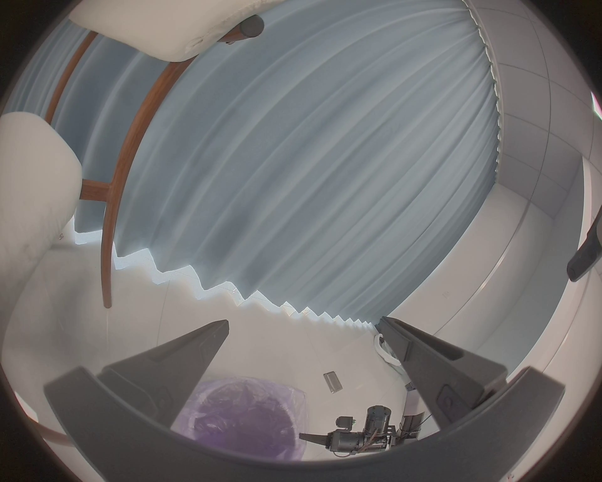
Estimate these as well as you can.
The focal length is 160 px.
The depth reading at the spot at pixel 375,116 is 51.2 cm.
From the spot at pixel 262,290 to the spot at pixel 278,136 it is 74.8 cm.
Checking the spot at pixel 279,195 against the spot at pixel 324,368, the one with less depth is the spot at pixel 279,195.
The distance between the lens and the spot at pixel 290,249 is 67.9 cm.
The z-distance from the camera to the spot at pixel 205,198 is 44.5 cm.
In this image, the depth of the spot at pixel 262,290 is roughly 87.5 cm.
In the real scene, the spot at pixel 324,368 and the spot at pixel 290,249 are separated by 71.3 cm, point to point.
